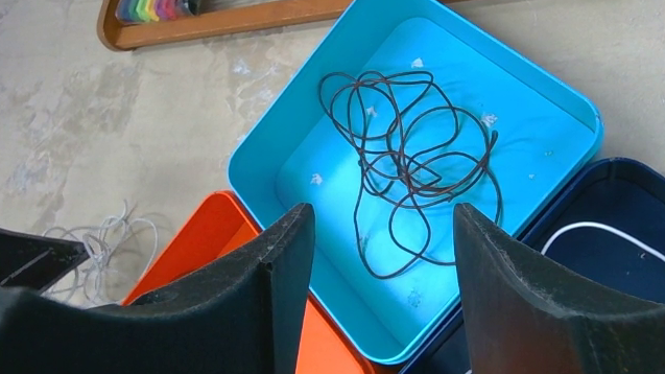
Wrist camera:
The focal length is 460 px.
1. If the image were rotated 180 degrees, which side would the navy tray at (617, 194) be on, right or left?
Left
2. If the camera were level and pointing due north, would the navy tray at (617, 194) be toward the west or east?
East
